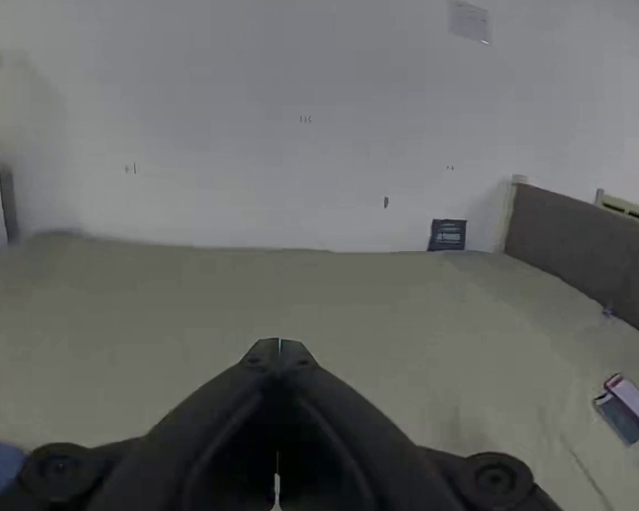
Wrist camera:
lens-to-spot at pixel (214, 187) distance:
106.0 centimetres.
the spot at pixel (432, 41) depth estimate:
98.1 centimetres.
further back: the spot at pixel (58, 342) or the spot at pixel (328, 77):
The spot at pixel (328, 77).
